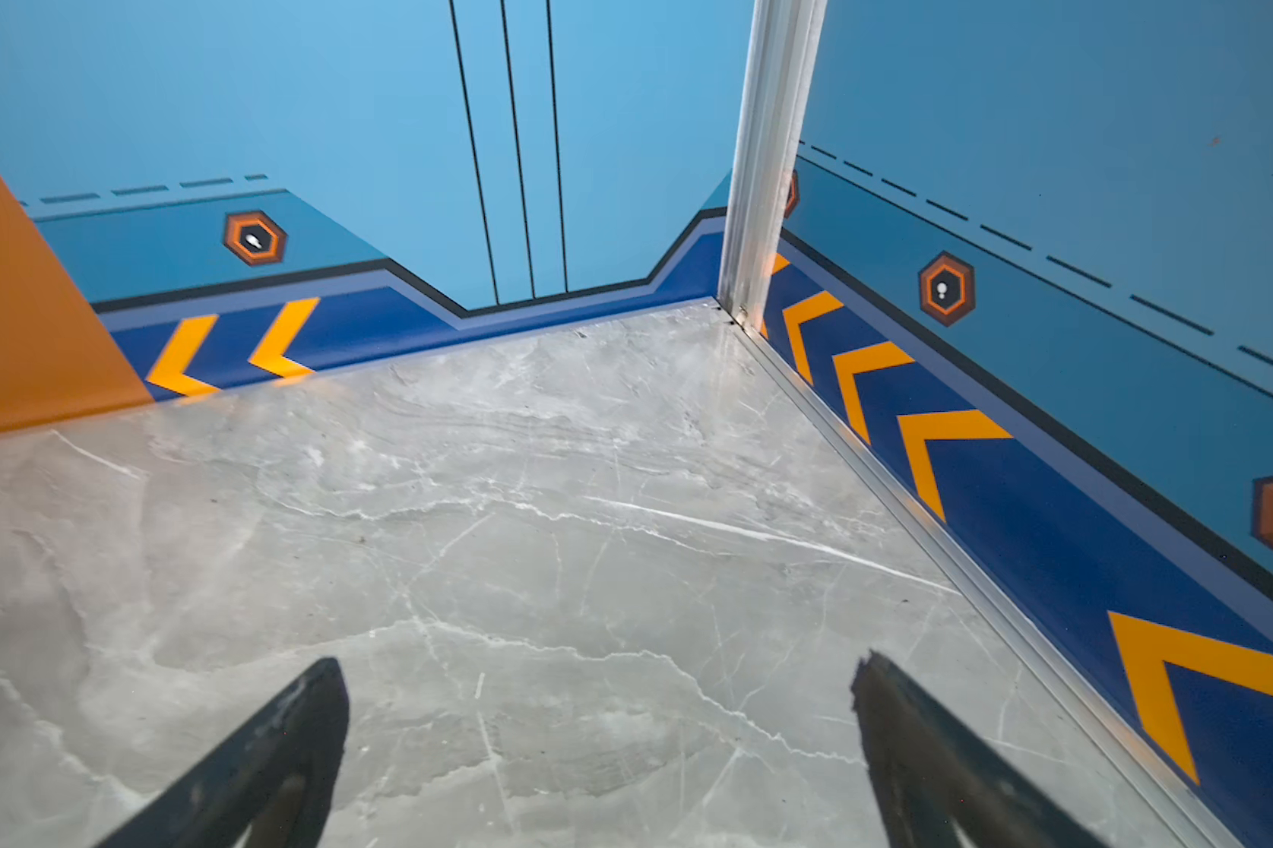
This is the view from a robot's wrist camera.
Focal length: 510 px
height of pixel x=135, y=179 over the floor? 161 mm
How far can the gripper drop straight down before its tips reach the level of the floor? 180 mm
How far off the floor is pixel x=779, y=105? 173 mm
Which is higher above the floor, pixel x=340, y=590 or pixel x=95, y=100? pixel x=95, y=100
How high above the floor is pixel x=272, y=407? 0 mm
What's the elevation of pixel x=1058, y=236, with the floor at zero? 158 mm
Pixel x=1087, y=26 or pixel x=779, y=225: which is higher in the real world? pixel x=1087, y=26
